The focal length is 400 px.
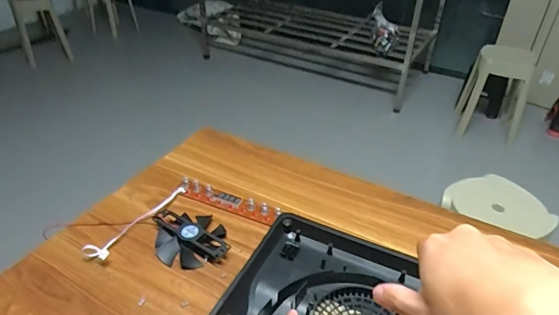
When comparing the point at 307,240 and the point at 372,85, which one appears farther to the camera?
the point at 372,85

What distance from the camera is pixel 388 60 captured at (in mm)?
2393

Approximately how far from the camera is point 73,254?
1.945 ft

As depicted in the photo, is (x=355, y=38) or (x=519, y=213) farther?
(x=355, y=38)

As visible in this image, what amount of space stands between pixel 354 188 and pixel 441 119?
1.838 meters

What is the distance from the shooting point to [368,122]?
2.641 meters

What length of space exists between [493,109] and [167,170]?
7.238ft

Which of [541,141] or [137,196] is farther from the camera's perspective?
[541,141]

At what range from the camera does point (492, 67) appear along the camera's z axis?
1.996 meters

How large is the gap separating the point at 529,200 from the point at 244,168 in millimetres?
865

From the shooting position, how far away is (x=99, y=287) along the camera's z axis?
1.814 ft

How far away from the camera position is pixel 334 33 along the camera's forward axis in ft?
8.459

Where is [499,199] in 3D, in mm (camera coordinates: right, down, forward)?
(635, 122, 1160)

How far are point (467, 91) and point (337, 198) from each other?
1873 millimetres

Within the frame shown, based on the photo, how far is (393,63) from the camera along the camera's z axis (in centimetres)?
240.7

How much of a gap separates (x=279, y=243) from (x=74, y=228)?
12.78 inches

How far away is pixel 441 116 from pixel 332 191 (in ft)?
6.138

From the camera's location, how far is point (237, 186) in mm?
735

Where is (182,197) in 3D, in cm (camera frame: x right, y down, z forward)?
(-16.9, 6.9, 69.5)

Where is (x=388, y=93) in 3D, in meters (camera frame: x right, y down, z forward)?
(0.680, -0.397, 2.505)

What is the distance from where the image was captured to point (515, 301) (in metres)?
0.203

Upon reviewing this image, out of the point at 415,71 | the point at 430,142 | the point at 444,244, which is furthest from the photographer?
the point at 415,71

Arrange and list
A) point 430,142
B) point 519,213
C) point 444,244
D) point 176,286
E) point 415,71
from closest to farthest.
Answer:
1. point 444,244
2. point 176,286
3. point 519,213
4. point 430,142
5. point 415,71
